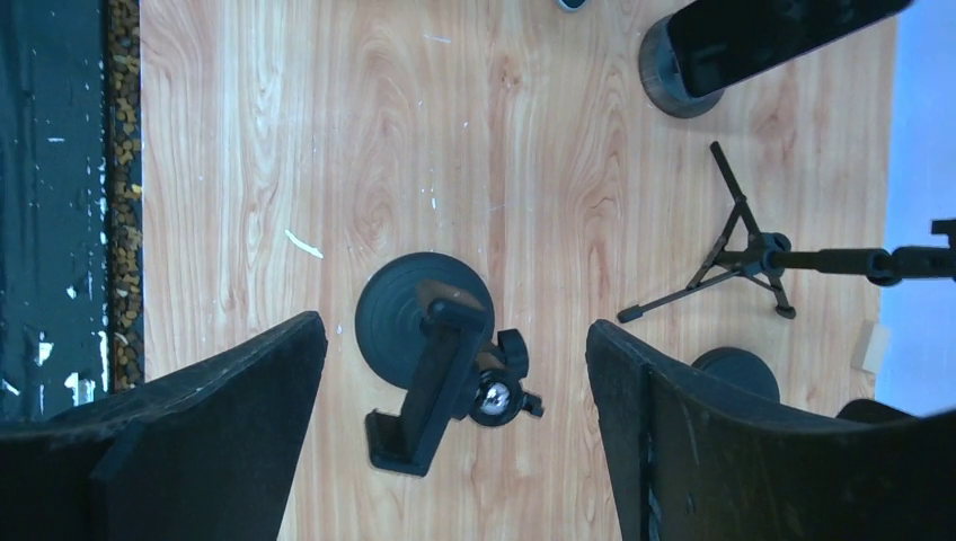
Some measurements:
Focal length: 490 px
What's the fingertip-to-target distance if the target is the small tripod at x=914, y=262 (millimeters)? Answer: ~303 mm
